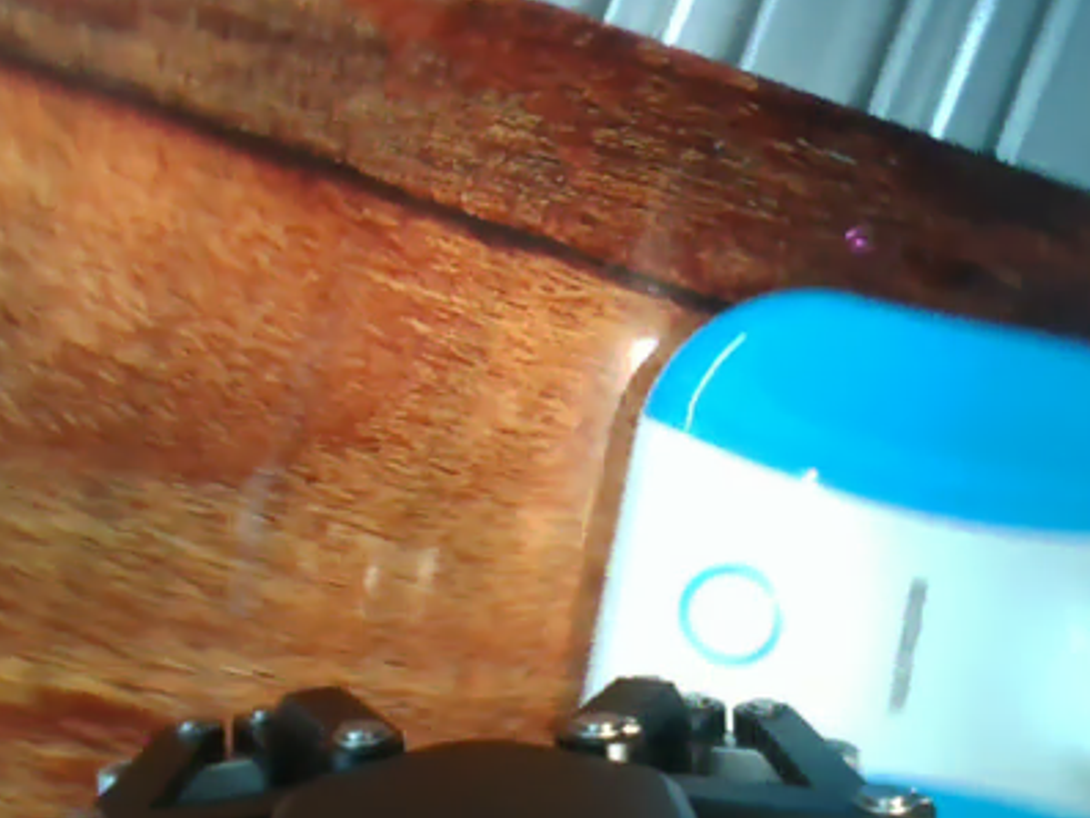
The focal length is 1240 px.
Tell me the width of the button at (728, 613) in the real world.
I'd estimate 25 mm.
